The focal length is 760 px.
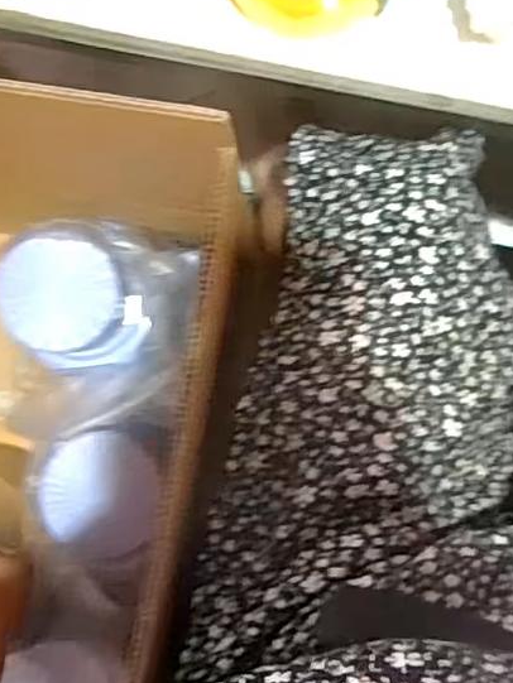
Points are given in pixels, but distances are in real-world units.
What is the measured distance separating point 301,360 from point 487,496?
134 millimetres

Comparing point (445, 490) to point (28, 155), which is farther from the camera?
point (28, 155)

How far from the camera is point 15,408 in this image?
0.721m

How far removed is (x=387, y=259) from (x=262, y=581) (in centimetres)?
19.0

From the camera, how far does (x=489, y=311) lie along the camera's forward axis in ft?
1.519

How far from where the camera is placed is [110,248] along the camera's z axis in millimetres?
643

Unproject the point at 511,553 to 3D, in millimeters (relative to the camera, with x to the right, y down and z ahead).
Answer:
(128, 105, 394)

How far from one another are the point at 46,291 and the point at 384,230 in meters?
0.317

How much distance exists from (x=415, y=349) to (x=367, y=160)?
0.127 meters

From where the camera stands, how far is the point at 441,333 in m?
0.440

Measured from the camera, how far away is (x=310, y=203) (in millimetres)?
492

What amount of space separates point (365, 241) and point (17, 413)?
16.39 inches

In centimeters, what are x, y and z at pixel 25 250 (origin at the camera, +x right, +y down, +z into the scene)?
(-19.2, -7.8, 62.9)

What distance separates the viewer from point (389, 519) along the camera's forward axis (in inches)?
16.26

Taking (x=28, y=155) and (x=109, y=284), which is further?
(x=28, y=155)

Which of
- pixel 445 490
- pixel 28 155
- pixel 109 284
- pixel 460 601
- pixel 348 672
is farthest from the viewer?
pixel 28 155

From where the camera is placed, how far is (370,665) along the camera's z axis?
267 millimetres

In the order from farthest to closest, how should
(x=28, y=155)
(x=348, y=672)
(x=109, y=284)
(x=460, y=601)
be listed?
(x=28, y=155), (x=109, y=284), (x=460, y=601), (x=348, y=672)

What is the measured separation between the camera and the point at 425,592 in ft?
1.269

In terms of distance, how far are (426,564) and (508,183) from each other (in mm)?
726

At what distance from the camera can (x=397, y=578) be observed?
1.290 feet

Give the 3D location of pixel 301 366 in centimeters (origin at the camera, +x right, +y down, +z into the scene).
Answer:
(2.6, 1.3, 44.7)
